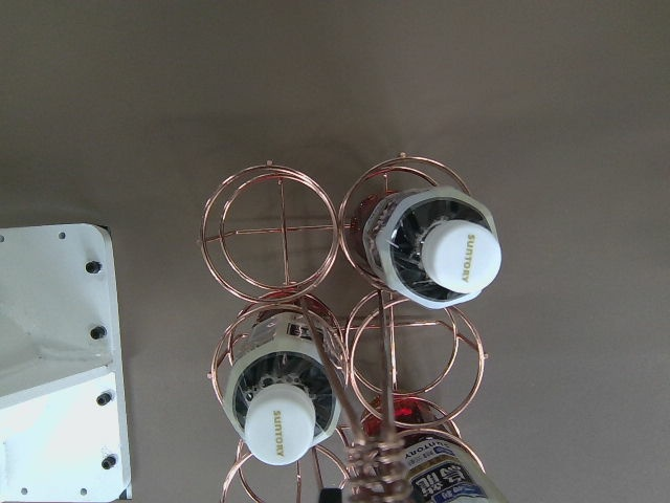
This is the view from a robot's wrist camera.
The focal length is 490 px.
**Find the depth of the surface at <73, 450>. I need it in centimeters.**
Close to 45.3 cm.

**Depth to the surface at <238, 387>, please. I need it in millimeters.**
Estimated at 270 mm.

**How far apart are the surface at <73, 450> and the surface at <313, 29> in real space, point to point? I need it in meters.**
Straight line: 0.441 m.

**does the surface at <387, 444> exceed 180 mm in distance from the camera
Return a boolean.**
true

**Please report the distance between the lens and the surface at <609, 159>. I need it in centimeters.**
Roughly 41.0 cm from the viewpoint.

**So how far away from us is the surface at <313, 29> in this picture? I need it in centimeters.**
About 42.3 cm from the camera.

